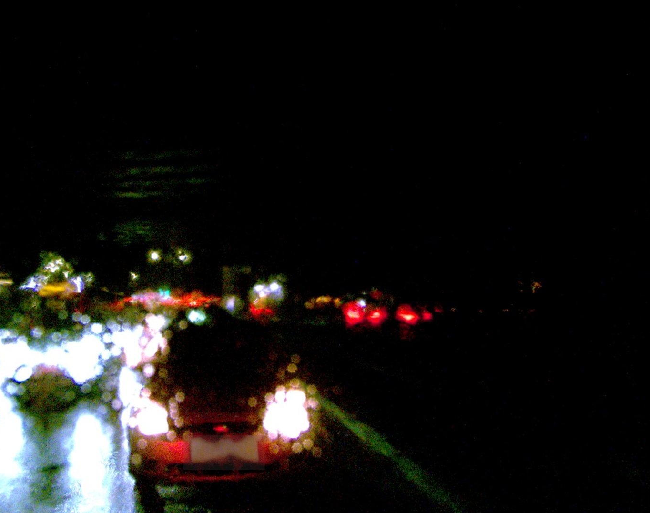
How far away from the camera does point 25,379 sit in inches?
266

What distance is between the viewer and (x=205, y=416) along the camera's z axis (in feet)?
11.1

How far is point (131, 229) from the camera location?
1759 cm

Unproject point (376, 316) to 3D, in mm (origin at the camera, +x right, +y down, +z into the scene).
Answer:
(2764, 3396, 26030)

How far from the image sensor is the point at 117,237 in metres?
19.2

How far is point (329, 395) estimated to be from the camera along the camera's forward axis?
742 cm

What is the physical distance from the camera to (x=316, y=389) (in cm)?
792

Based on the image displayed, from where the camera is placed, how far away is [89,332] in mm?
9132

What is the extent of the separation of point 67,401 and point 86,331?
242cm

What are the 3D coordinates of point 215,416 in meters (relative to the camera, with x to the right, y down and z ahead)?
(-0.90, 1.32, 3.43)

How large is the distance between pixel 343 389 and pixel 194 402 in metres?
4.69

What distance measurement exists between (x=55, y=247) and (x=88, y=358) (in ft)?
55.1

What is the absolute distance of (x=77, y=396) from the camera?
24.0 ft

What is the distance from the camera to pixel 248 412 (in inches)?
140

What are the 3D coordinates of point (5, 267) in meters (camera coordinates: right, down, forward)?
(-18.01, 0.33, 21.48)

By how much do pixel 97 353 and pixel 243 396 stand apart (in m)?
5.25
